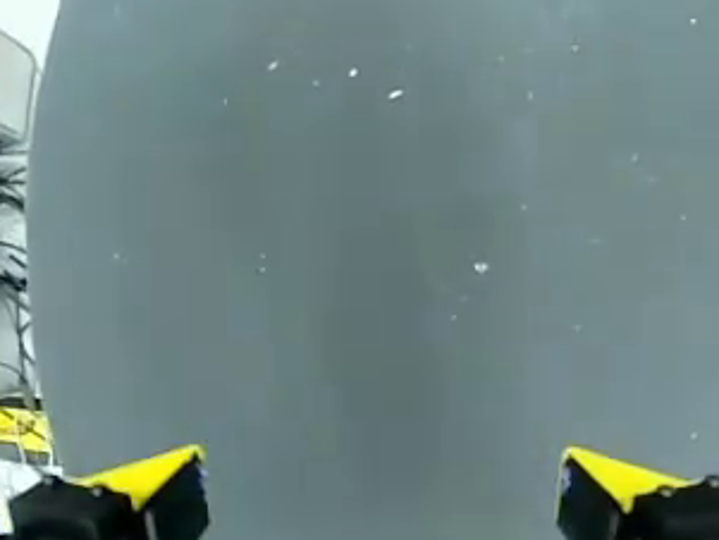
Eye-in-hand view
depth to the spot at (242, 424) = 23.5 cm.
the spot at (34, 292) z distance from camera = 24.4 cm.
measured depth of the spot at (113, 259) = 24.3 cm.
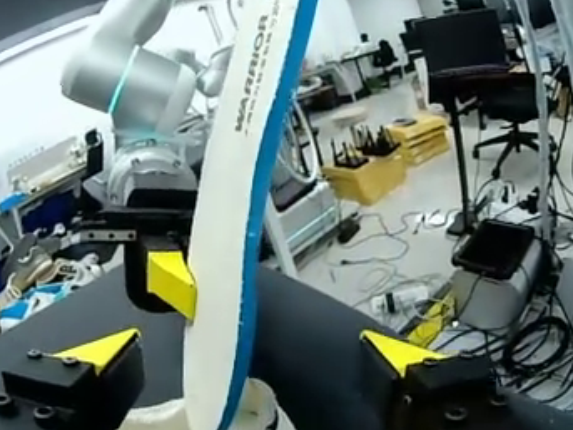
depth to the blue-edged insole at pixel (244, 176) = 12.4 cm.
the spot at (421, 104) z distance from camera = 395.2 cm.
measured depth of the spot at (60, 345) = 39.0 cm.
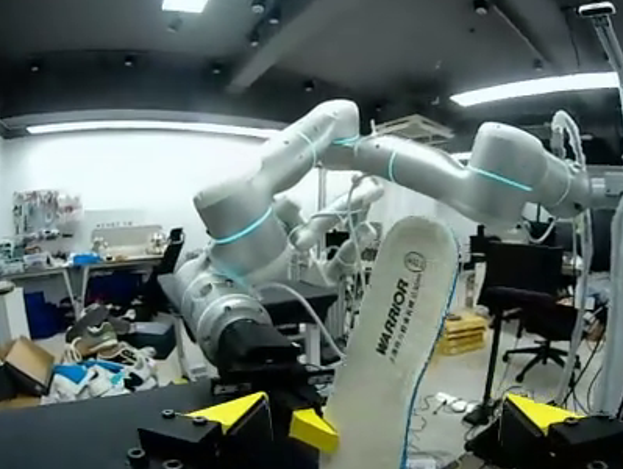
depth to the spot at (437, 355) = 237.7 cm.
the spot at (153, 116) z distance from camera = 395.9 cm.
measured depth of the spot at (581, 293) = 74.0 cm.
